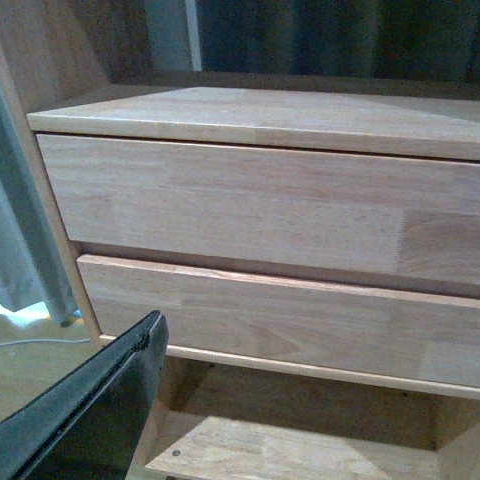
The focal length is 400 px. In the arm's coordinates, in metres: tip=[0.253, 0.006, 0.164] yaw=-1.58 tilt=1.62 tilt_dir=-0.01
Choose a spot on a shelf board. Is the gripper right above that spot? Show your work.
Shelf board: pixel (432, 120)
Spot straight below the gripper: (316, 424)
Error right in the image ≈ 0.135 m
Error up in the image ≈ 0.328 m
Image right, in the arm's axes = (cos(yaw), sin(yaw)) = (cos(-1.58), sin(-1.58)) = (-0.009, -1.000)
Image up, in the arm's axes = (-sin(yaw), cos(yaw)) = (1.000, -0.009)
Move = error right × image right + error up × image up = 0.135 × (-0.009, -1.000) + 0.328 × (1.000, -0.009) = (0.327, -0.138) m
Target = tip + move = (0.253, 0.006) + (0.327, -0.138) = (0.580, -0.132) m
Length of the move = √(0.327² + (-0.138)²) = 0.355 m
Lined up (within 0.02 m)? 0.355 ≥ 0.02, so no
